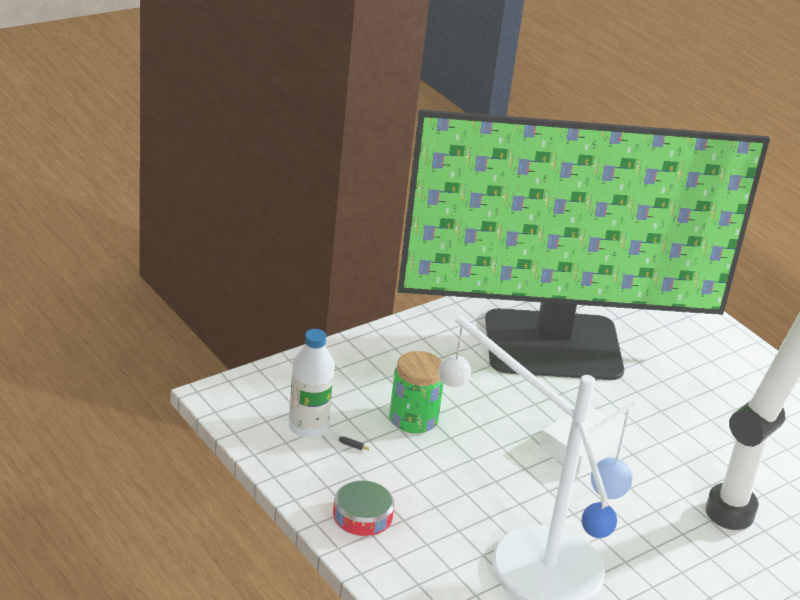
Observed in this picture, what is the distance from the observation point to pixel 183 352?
12.899 ft

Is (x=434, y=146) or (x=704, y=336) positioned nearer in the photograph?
(x=434, y=146)

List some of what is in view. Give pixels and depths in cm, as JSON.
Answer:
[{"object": "monitor", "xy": [574, 227], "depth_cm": 246.5}, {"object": "ball", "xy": [613, 477], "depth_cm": 211.4}]

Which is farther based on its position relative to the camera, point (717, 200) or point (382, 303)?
point (382, 303)

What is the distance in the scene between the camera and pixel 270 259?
11.637 feet

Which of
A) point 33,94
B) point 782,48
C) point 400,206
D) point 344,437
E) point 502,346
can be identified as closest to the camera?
point 344,437

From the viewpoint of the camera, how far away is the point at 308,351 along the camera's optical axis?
2283mm

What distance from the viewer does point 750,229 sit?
4.68 m

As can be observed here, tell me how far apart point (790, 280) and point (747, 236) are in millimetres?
233

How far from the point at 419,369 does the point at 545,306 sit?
1.049ft

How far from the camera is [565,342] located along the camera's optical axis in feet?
8.52

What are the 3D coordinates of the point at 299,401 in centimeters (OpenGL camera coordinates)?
(-14.8, -14.9, -231.9)

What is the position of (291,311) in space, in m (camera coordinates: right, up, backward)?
(-0.243, -0.026, -3.533)

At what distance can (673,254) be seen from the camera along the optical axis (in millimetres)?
2498

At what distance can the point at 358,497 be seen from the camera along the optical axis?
2.21m

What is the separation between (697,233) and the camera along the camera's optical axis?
8.122ft

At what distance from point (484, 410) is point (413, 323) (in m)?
0.24

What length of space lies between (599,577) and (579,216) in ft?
1.94
